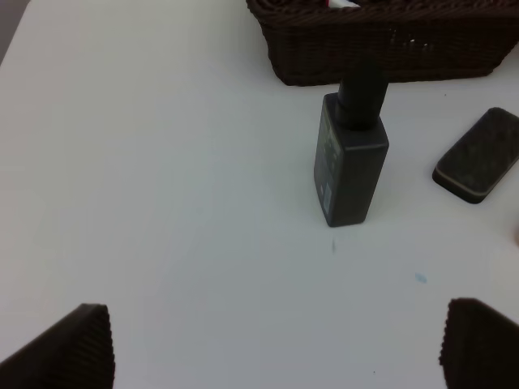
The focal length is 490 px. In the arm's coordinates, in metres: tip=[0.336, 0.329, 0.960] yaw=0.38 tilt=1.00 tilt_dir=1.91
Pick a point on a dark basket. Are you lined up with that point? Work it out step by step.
Dark basket: at (381, 49)
Where the gripper would land, going straight down: below the picture
Error right in the picture ~ 0.124 m
Error up in the picture ~ 0.338 m
Picture right, in the arm's axes = (cos(yaw), sin(yaw)) = (cos(0.38), sin(0.38)) = (0.929, 0.371)
Picture up, in the arm's axes = (-sin(yaw), cos(yaw)) = (-0.371, 0.929)
Move = error right * picture right + error up * picture up = 0.124 * (0.929, 0.371) + 0.338 * (-0.371, 0.929) = (-0.010, 0.360) m
Goal = tip + move = (0.336, 0.329) + (-0.010, 0.360) = (0.326, 0.689) m
Length of the move = sqrt((-0.010)**2 + 0.360**2) = 0.360 m
Lined up (within 0.02 m)? 0.360 >= 0.02, so no
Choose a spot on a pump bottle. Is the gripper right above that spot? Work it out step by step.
Pump bottle: at (350, 162)
Where the gripper would land, going straight down: below the picture
Error right in the picture ~ 0.068 m
Error up in the picture ~ 0.169 m
Picture right, in the arm's axes = (cos(yaw), sin(yaw)) = (cos(0.38), sin(0.38)) = (0.929, 0.371)
Picture up, in the arm's axes = (-sin(yaw), cos(yaw)) = (-0.371, 0.929)
Move = error right * picture right + error up * picture up = 0.068 * (0.929, 0.371) + 0.169 * (-0.371, 0.929) = (0.000, 0.182) m
Goal = tip + move = (0.336, 0.329) + (0.000, 0.182) = (0.336, 0.511) m
Length of the move = sqrt(0.000**2 + 0.182**2) = 0.182 m
Lined up (within 0.02 m)? 0.182 >= 0.02, so no
